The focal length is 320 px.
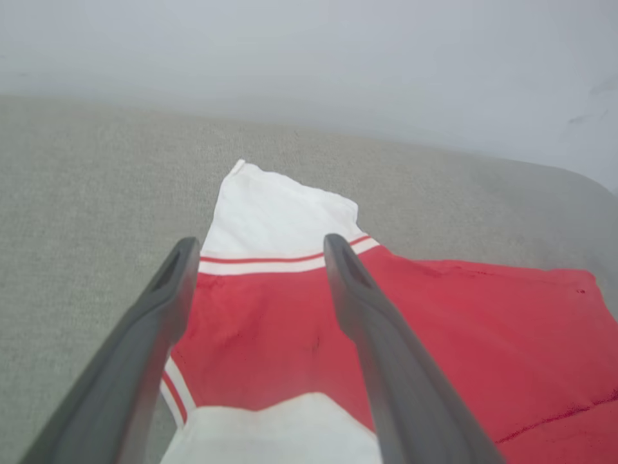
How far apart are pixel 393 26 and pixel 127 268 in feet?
1.71

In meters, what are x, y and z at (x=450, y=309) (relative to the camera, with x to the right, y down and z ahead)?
(0.123, 0.067, 0.292)

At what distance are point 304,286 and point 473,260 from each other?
0.19m

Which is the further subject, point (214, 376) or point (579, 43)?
point (579, 43)

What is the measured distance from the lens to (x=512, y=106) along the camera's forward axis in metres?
0.67

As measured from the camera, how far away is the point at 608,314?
362mm

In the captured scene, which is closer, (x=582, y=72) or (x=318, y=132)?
(x=318, y=132)

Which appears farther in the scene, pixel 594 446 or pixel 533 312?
pixel 533 312

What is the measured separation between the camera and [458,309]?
29.5cm

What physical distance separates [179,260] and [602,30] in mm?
805

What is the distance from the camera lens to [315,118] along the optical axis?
61.7 centimetres

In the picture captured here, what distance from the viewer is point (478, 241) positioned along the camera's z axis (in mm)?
366

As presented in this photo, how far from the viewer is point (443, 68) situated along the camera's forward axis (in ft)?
1.88

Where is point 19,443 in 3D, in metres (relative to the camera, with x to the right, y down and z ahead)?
(-0.158, 0.117, 0.156)

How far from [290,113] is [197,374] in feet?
1.69

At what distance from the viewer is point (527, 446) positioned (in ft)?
0.81

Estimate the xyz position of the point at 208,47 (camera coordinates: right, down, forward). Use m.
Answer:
(-0.159, -0.294, 0.478)

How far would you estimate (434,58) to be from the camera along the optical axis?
554 mm

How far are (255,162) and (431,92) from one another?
0.44m

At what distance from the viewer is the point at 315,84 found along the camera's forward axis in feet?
1.84

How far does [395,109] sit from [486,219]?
1.074 feet

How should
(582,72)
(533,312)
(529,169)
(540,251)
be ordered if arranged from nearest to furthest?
1. (533,312)
2. (540,251)
3. (529,169)
4. (582,72)

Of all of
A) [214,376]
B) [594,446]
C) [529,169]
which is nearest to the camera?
[214,376]
